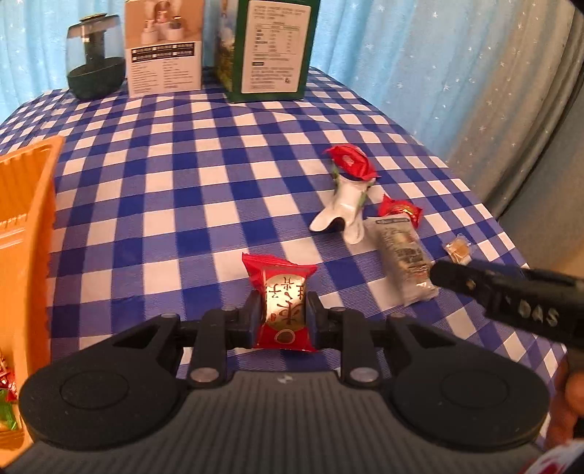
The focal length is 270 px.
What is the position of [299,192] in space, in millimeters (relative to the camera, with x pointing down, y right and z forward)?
(-39, 15, 270)

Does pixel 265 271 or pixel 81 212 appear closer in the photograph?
pixel 265 271

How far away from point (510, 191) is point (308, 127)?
1.087 meters

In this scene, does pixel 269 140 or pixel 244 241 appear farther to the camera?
pixel 269 140

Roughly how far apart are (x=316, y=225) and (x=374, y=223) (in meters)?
0.055

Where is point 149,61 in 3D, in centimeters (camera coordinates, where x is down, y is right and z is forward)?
(-28.4, -22.6, 35.0)

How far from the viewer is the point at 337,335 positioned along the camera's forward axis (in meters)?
0.094

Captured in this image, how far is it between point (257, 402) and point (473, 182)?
125.6cm

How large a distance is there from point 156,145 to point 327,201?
20.9cm

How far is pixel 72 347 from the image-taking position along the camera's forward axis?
13.5 cm

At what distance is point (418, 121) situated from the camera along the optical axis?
2.521 feet

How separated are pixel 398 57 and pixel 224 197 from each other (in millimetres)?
723

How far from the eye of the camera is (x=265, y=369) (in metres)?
0.157

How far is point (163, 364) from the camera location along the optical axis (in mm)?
68

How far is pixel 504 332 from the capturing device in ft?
0.616

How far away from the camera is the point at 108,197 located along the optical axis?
0.228 m

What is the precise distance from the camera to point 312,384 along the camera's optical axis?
57mm

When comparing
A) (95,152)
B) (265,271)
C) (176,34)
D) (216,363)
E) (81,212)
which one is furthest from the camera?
(176,34)

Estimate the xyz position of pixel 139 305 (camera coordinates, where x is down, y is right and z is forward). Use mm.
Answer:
(53, -103, 169)

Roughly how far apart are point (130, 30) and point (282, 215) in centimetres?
40.0

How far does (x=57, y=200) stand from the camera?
0.699ft

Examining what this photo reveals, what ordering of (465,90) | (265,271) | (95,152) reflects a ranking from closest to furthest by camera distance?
(265,271)
(95,152)
(465,90)
